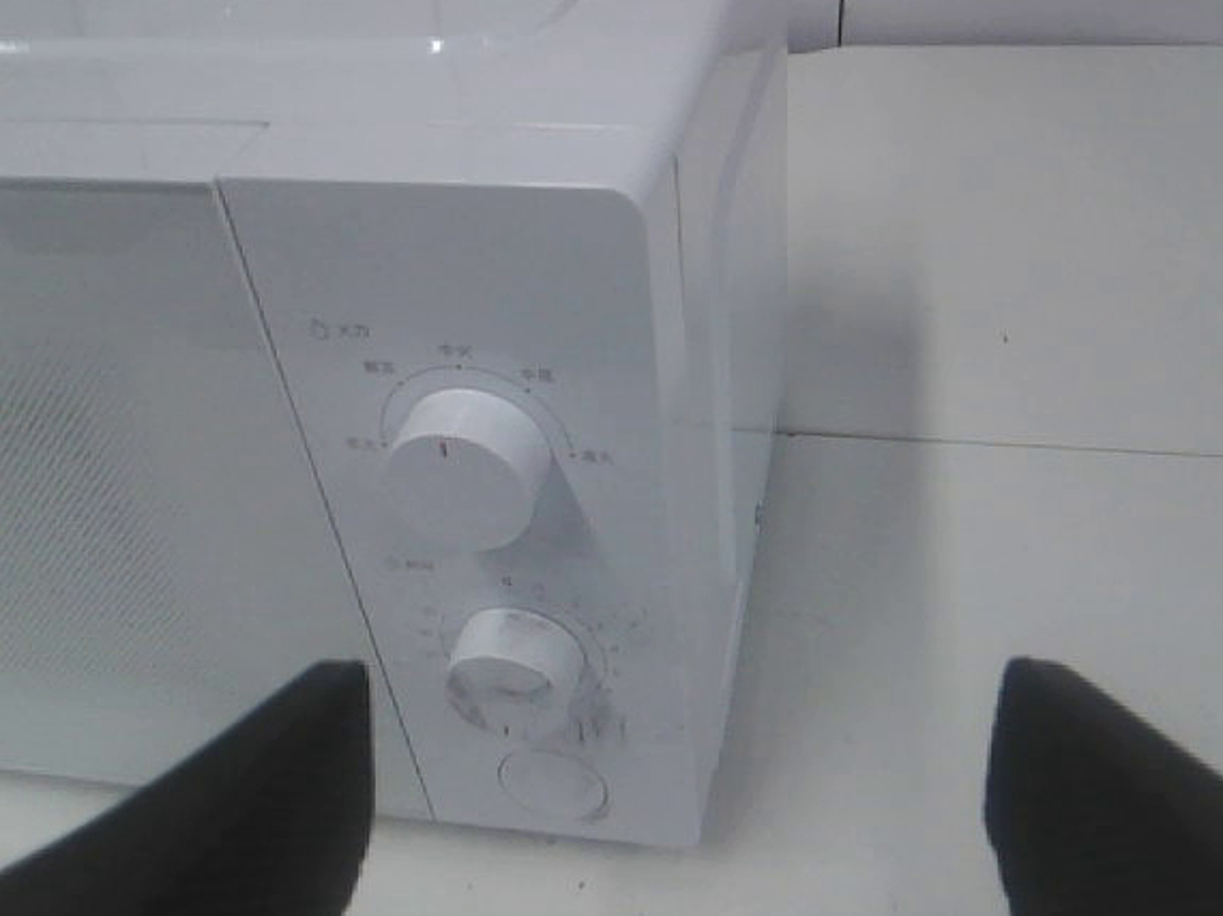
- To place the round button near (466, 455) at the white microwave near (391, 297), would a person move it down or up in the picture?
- up
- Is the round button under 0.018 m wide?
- nope
